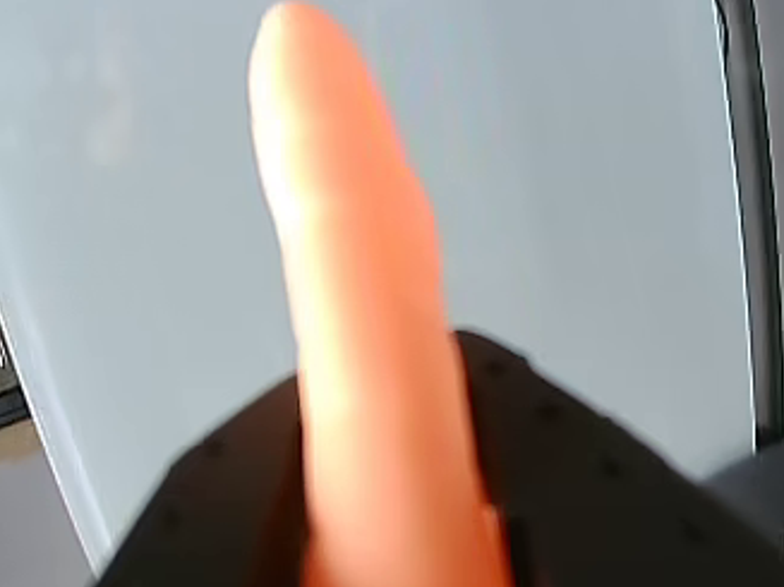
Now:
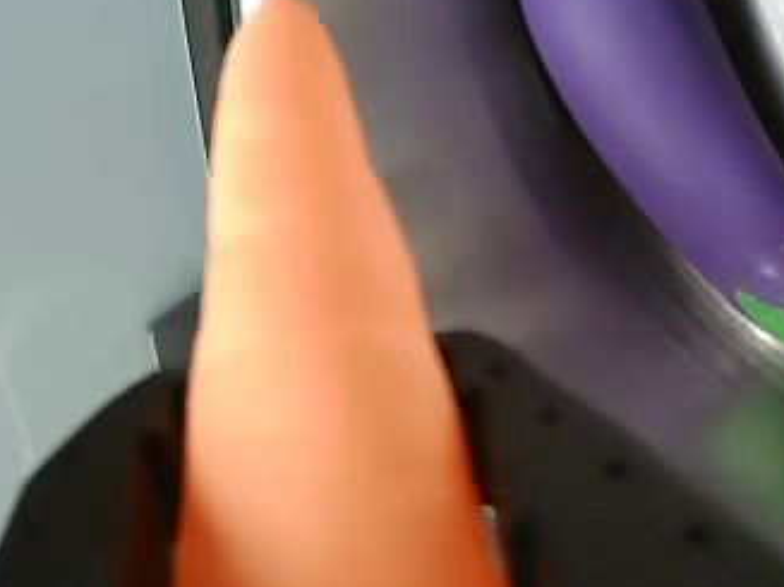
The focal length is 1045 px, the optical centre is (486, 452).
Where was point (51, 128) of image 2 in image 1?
[636, 323]
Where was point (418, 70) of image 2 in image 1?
out of view
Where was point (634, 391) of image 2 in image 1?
out of view
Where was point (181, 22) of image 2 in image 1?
[736, 244]
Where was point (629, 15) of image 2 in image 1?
out of view
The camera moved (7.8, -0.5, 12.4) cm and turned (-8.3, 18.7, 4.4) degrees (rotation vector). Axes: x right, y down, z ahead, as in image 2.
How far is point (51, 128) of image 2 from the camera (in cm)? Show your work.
Same point in image 1: (636, 323)
Lens distortion: too large to triangulate
Depth by eye ≈ 37.9 cm
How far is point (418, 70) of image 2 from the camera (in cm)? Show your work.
Same point in image 1: out of view, so can't triangulate
Depth by eye ≈ 23.0 cm
